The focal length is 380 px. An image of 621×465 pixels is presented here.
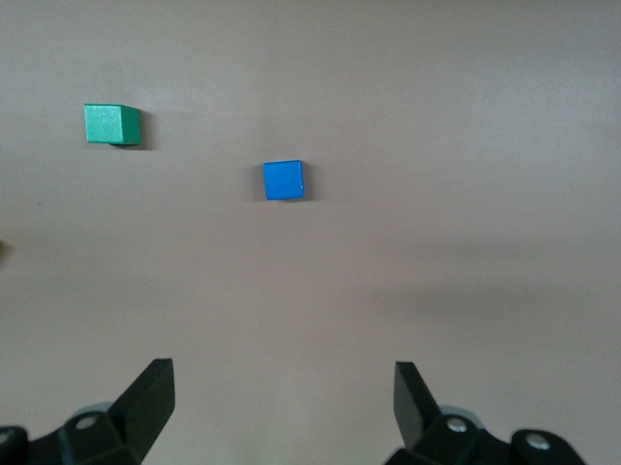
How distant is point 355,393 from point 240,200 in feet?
1.203

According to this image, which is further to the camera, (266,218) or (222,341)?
(222,341)

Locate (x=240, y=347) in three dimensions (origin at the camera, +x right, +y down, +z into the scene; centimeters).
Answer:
(-11.7, 18.2, 60.3)

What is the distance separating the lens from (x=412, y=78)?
0.520 metres

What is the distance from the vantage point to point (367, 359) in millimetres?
605

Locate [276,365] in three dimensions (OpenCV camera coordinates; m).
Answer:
(-0.060, 0.214, 0.609)

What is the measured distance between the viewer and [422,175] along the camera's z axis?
547 mm

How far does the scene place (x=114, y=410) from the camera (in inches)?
4.44

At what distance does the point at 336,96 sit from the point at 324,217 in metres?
0.173

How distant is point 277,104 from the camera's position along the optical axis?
20.81 inches

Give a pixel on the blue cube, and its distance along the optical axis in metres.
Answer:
[283,180], 0.503 metres

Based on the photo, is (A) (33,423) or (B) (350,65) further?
(A) (33,423)

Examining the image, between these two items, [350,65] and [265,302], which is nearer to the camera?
[350,65]

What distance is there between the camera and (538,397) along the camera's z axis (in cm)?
61.6

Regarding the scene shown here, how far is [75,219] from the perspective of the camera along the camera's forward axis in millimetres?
563

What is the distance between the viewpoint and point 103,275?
22.87 inches

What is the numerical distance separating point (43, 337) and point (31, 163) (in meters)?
0.279

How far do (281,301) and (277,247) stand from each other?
0.087m
